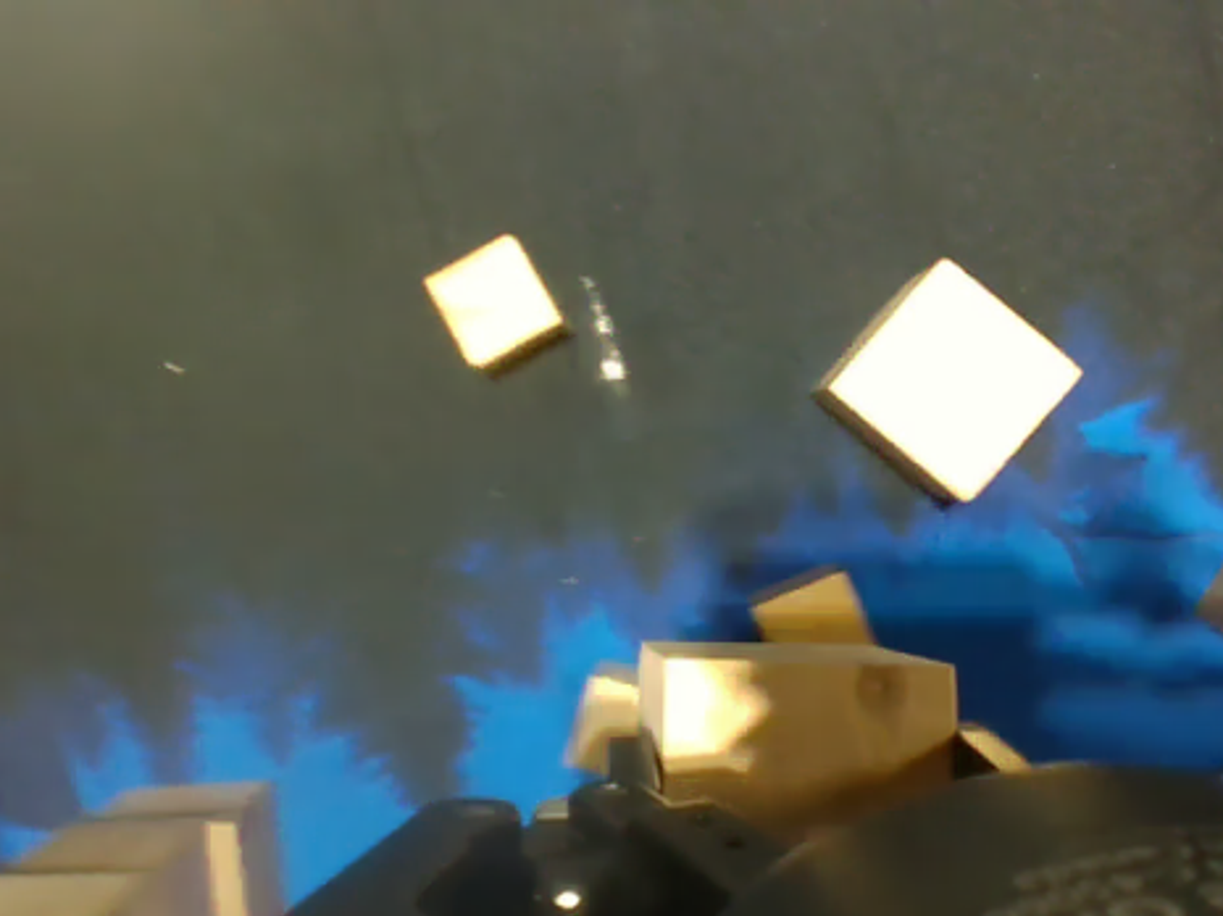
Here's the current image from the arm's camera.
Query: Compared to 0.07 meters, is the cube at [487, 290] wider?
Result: No.
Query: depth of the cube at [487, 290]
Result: 36 centimeters.
